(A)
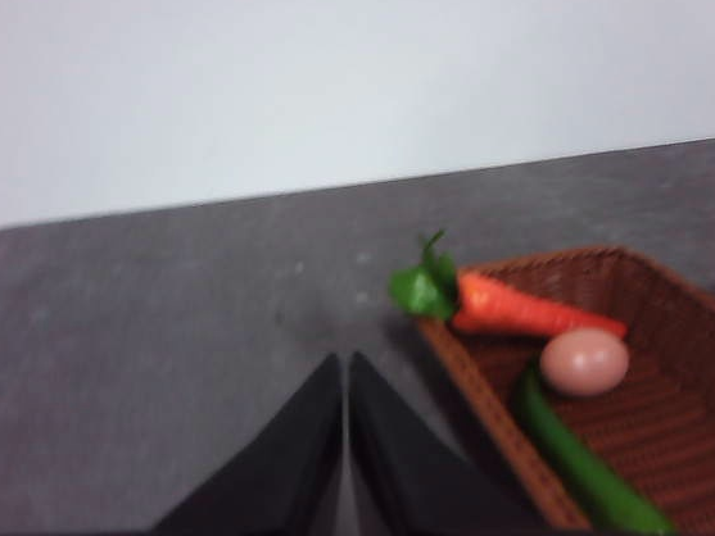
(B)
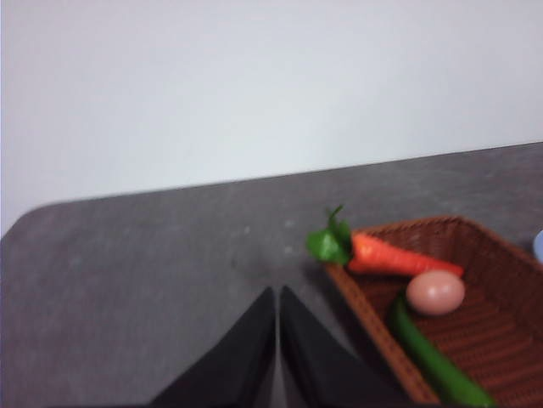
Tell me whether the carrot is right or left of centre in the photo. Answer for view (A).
right
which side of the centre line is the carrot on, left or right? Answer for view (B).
right
